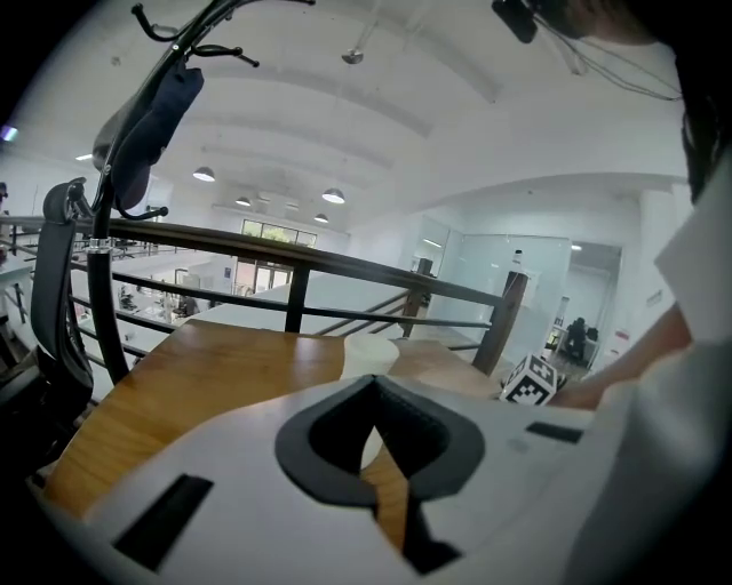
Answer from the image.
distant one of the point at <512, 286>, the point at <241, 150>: the point at <241, 150>
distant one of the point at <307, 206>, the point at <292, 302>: the point at <307, 206>
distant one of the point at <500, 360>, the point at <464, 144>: the point at <500, 360>
